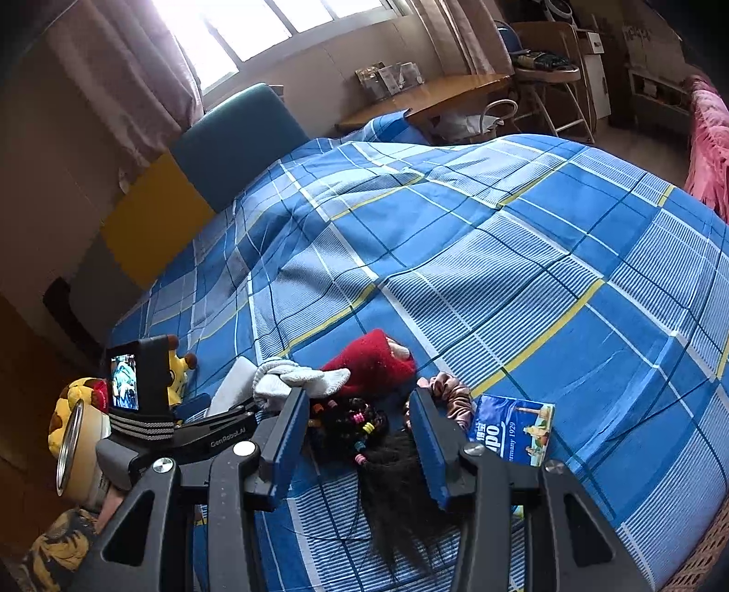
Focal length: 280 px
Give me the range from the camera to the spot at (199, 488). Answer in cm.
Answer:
5.5 cm.
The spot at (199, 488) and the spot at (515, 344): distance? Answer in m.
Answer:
0.224 m.
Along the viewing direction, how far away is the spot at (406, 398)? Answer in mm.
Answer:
218 mm.
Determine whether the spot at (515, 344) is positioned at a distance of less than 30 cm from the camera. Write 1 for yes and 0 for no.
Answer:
1
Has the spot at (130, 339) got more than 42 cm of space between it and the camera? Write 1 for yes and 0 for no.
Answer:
1
